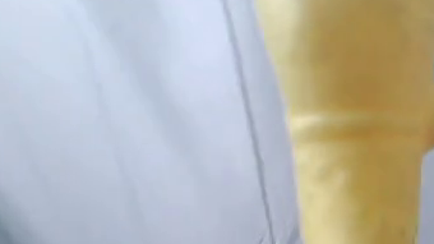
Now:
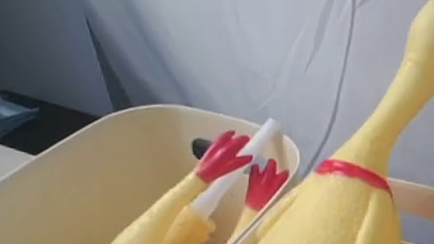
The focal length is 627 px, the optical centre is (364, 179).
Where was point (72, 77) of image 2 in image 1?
out of view
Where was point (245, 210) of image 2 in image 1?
out of view
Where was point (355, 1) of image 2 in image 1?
out of view
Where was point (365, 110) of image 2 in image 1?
out of view
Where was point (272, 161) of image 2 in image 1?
out of view
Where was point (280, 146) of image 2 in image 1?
out of view
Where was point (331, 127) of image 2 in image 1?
out of view
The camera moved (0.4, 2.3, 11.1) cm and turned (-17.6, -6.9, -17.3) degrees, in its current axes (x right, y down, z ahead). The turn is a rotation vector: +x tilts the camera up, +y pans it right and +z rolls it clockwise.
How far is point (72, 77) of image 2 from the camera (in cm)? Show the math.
Same point in image 1: out of view, so can't triangulate
Estimated depth ~ 108.0 cm
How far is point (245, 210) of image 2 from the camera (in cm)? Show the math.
Same point in image 1: out of view, so can't triangulate
Estimated depth ~ 42.5 cm
